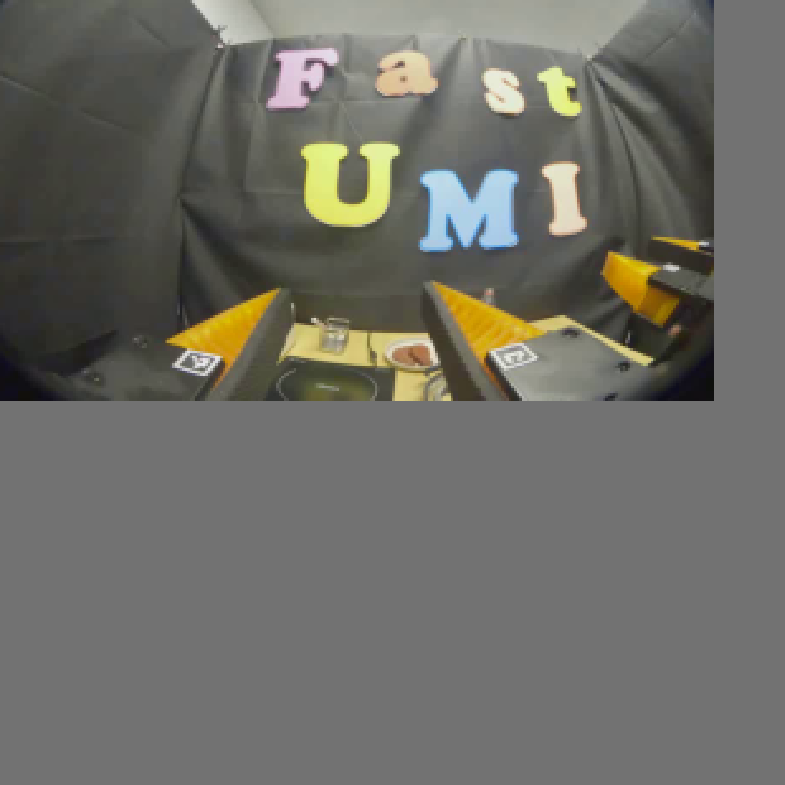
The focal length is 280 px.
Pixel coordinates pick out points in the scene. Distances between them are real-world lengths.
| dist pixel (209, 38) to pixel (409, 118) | 115.8 cm |
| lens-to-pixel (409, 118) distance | 99.6 cm |
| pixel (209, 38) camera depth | 104.8 cm |
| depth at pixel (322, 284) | 95.9 cm |
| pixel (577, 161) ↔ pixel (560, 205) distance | 24.6 cm |
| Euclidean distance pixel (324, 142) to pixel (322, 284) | 60.0 cm |
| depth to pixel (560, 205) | 85.9 cm |
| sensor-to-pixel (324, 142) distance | 100.5 cm |
